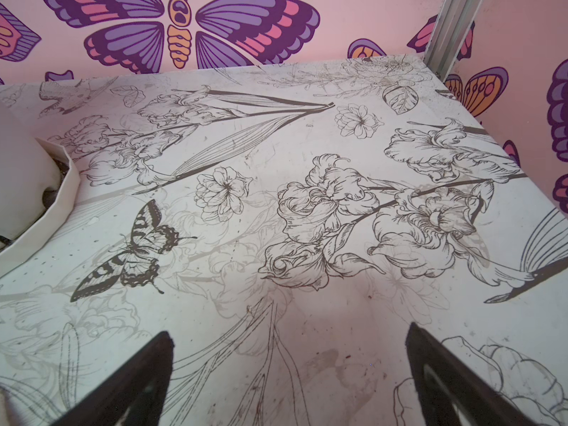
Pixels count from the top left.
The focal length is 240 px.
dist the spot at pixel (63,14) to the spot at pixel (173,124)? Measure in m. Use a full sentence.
From the spot at pixel (63,14) to the spot at pixel (173,124) it is 0.221m.
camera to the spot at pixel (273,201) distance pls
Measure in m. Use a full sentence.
The distance between the lens and the spot at pixel (273,201) is 0.220m.
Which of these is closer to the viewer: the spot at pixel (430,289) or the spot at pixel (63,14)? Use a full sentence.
In the comparison between the spot at pixel (430,289) and the spot at pixel (63,14), the closer to the camera is the spot at pixel (430,289).
